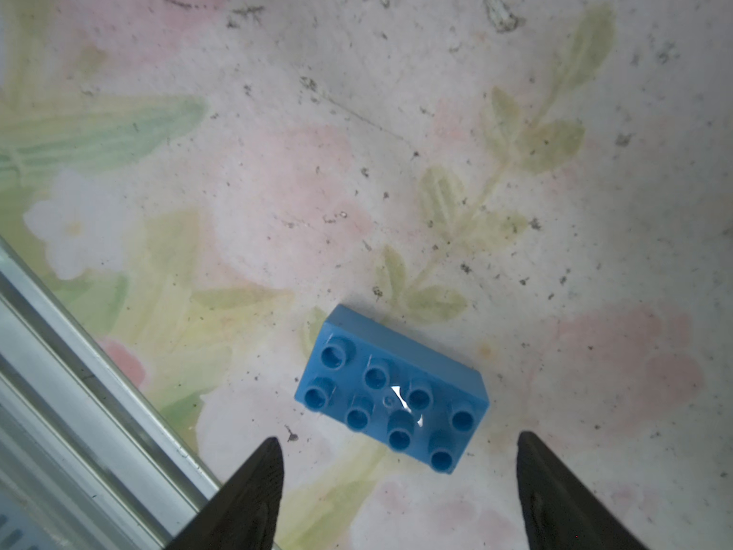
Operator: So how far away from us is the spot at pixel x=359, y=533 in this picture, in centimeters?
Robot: 15.1
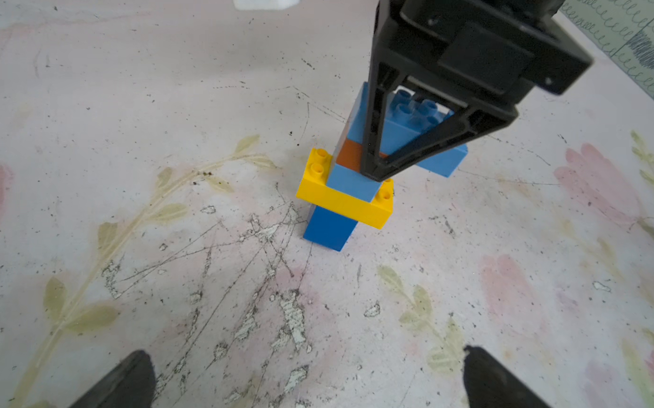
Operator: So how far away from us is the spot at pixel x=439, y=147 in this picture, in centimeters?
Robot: 16.2
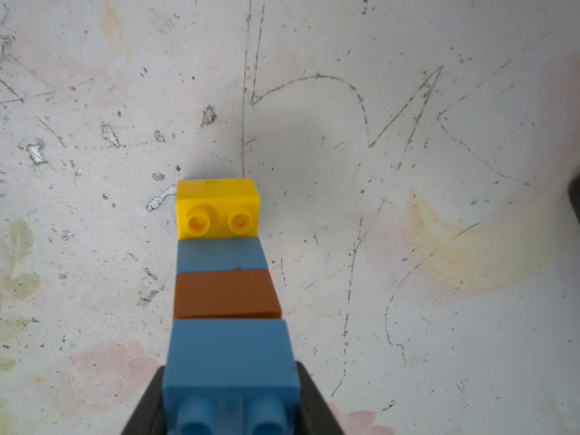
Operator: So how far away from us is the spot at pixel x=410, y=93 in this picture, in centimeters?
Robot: 18.5
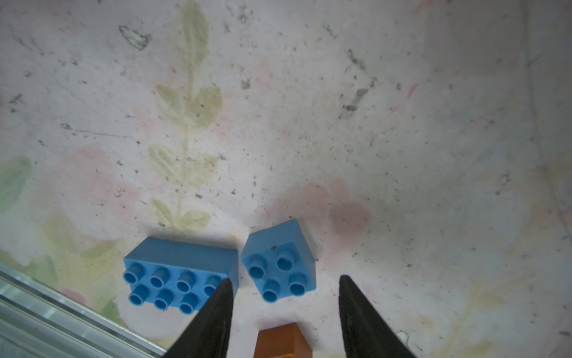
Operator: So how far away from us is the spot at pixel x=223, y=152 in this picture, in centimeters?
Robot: 11.0
